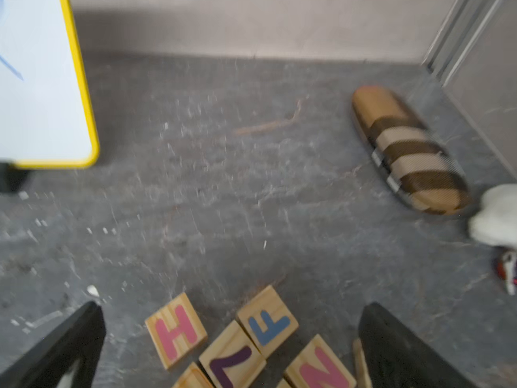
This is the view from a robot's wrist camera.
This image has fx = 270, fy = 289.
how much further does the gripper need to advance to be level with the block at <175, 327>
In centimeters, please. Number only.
4.5

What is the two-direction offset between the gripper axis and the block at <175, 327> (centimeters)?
left by 4.0, then down by 7.6

